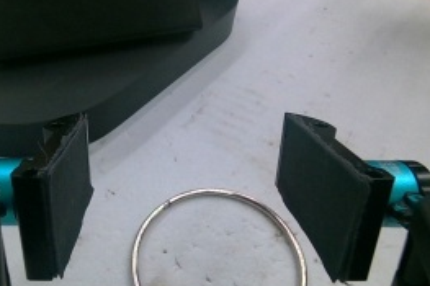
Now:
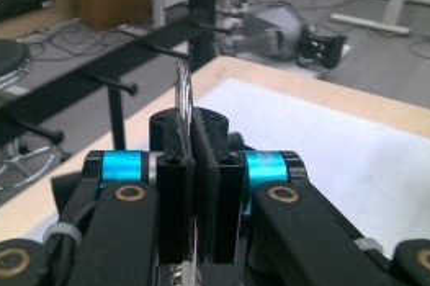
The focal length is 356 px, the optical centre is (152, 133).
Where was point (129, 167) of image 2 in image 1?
moved
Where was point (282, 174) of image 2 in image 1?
on the gripper
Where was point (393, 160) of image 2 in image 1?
out of view
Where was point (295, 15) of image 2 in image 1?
out of view
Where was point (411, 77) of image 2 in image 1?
hidden
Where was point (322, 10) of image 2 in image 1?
out of view
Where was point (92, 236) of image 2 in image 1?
on the gripper
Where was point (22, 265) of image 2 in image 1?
on the gripper
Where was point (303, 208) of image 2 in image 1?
on the gripper
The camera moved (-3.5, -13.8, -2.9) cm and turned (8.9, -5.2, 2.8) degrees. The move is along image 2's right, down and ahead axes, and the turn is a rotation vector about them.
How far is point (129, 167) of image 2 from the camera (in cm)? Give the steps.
Same point in image 1: it moved, so can't triangulate
Estimated depth ~ 9.1 cm
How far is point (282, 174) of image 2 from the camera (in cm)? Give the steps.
Same point in image 1: it moves with the camera, so can't triangulate
Estimated depth ~ 8.5 cm
